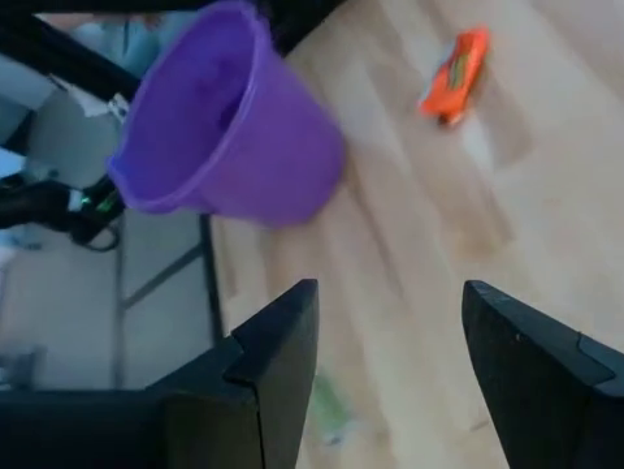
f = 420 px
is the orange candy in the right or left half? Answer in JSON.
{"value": "right"}
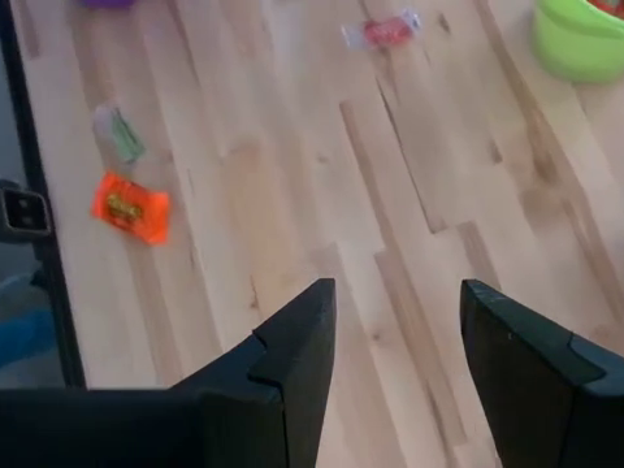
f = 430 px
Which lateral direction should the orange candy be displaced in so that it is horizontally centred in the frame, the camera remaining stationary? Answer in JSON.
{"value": "right"}
